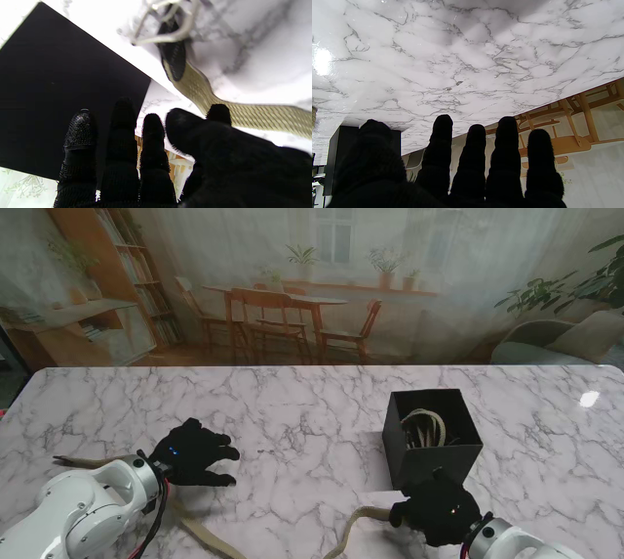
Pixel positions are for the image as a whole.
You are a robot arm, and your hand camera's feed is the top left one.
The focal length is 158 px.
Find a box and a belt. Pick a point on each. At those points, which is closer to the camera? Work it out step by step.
Box: at (42, 86), depth ≈ 14.0 cm
Belt: at (259, 115), depth ≈ 18.5 cm
Depths: 14.0 < 18.5
Answer: box
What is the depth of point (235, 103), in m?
0.195
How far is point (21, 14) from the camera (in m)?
0.173
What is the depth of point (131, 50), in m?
0.176
